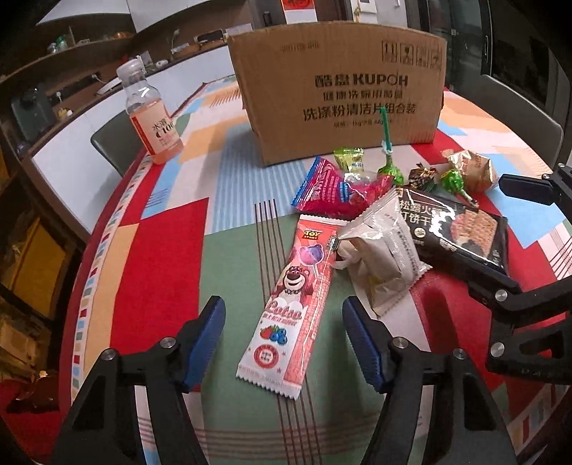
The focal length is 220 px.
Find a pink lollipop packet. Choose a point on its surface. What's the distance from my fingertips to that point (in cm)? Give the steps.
Where the fingertips would meet: at (283, 300), depth ≈ 13.1 cm
Pink lollipop packet: at (275, 360), depth ≈ 11.1 cm
Forward = object depth - fingertip depth = 11.1 - 13.1 = -2.0 cm
Right of the fingertips ≈ -0.4 cm
Down from the fingertips ≈ 3.1 cm
Straight-line distance = √(forward² + right² + down²) = √((-2.0)² + (-0.4)² + 3.1²) = 3.7 cm
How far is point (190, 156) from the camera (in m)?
0.306
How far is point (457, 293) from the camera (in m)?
0.118
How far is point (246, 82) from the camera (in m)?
0.154
